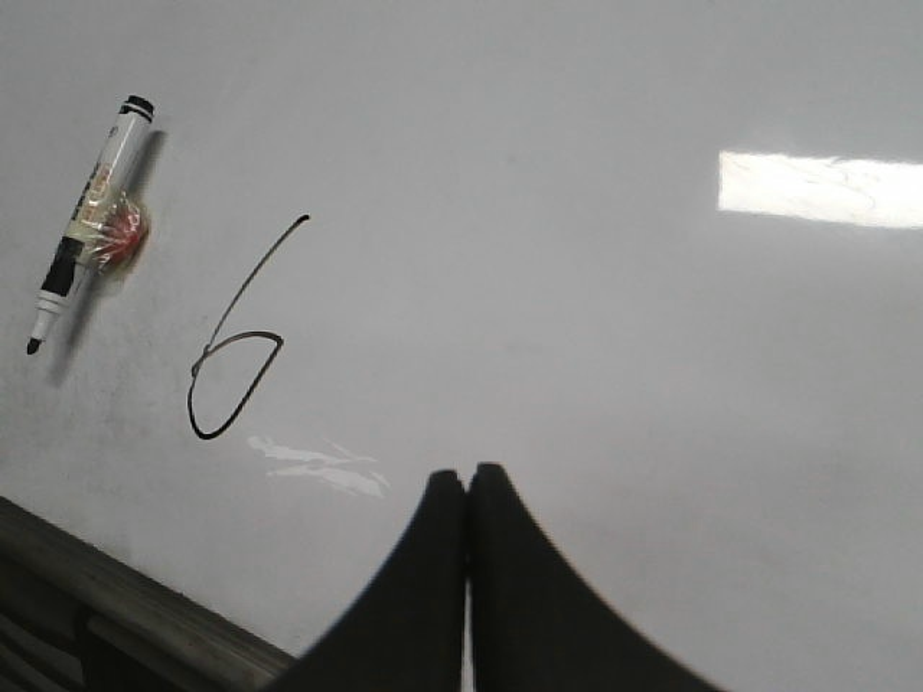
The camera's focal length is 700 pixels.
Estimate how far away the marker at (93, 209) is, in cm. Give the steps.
Real span ≈ 14.0 cm
Edges: (28, 353), (143, 100)
Span in the image = √((143 − 28)² + (353 − 100)²) = 278 px
Depth = focal length × real span / span in the image = 700 × 14.0 / 278 = 35.3 cm
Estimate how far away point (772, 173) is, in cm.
23.5
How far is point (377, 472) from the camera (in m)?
0.267
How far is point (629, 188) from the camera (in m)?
0.256
